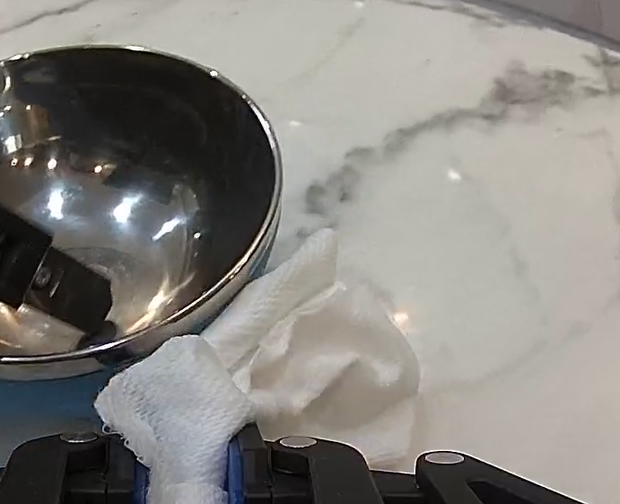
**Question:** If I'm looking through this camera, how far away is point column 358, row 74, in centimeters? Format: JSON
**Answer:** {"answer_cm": 34.3}

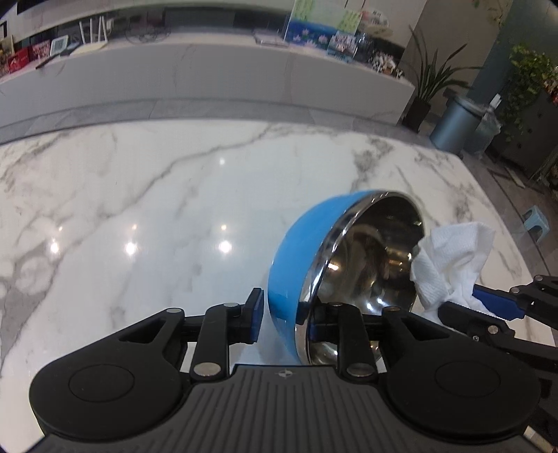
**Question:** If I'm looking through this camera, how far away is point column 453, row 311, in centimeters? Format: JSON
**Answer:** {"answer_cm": 13.5}

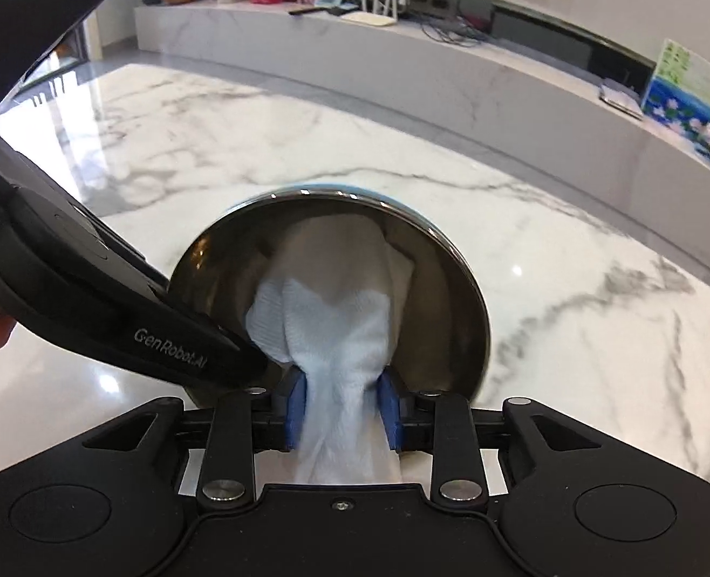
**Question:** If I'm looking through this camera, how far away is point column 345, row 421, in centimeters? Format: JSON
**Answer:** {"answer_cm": 12.0}

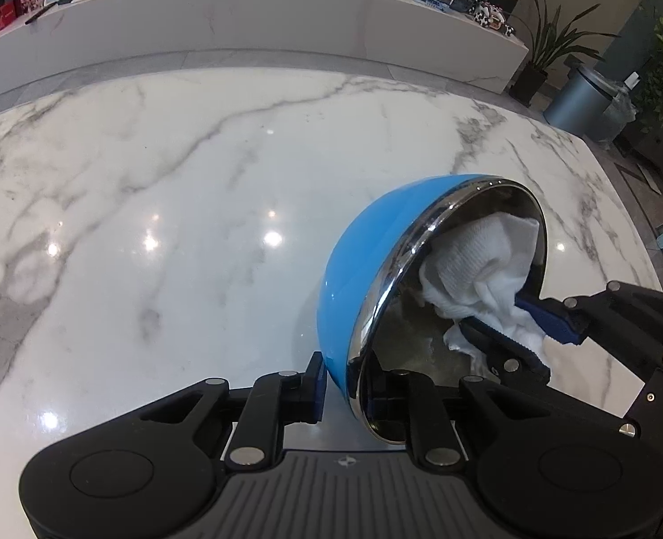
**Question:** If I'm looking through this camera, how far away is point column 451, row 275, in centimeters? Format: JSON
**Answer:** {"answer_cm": 14.1}

